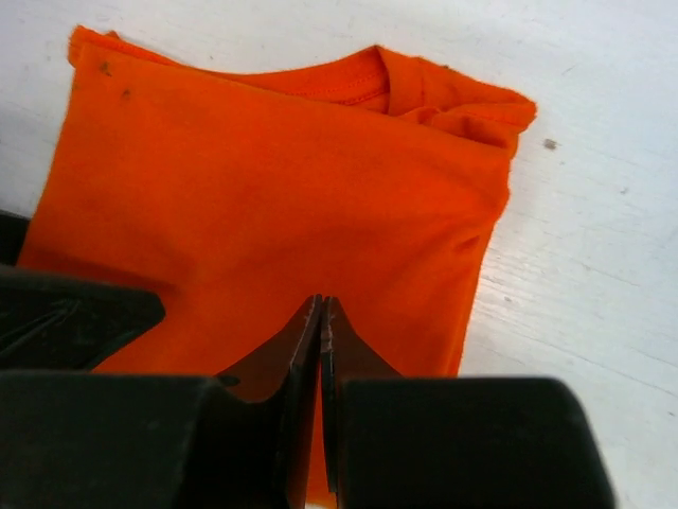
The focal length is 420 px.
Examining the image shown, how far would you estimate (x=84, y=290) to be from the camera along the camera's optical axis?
0.472 feet

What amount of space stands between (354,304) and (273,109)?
97 mm

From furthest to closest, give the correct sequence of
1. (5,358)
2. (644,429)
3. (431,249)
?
(644,429)
(431,249)
(5,358)

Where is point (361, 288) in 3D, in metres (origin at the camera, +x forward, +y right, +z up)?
(0.189, 0.010, -0.013)

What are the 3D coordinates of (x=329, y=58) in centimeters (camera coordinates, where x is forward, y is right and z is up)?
(21.5, -0.5, 10.5)

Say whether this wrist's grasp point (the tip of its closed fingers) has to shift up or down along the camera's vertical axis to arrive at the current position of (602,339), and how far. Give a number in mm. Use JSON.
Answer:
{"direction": "down", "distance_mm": 24}

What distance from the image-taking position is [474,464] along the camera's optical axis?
31 mm

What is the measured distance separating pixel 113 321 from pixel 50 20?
18.2 centimetres

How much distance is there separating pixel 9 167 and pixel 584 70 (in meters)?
0.308

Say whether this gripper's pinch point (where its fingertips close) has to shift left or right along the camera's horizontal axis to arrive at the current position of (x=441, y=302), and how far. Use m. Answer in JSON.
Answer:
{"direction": "right", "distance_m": 0.052}

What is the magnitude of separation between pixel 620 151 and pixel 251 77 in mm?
191

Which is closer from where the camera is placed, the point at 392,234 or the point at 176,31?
the point at 392,234

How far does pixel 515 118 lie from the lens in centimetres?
19.3

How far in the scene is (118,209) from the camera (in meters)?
0.195

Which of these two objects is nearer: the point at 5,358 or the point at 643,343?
the point at 5,358

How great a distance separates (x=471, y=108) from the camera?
19.4 cm

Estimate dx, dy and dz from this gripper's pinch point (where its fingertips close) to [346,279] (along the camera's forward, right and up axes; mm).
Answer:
(40, 10, 8)

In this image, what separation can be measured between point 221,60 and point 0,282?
0.495 feet

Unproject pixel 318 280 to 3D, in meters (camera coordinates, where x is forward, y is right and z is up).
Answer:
(0.191, -0.010, -0.009)

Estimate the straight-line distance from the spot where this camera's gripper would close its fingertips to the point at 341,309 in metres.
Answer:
0.019

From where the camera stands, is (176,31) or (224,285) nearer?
(224,285)

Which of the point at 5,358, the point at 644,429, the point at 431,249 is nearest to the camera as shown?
the point at 5,358

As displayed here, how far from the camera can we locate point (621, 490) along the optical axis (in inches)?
8.19

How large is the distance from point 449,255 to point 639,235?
0.348 ft

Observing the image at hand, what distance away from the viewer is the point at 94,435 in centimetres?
3.2

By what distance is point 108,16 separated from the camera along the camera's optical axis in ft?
0.723

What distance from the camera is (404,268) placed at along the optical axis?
0.186 metres
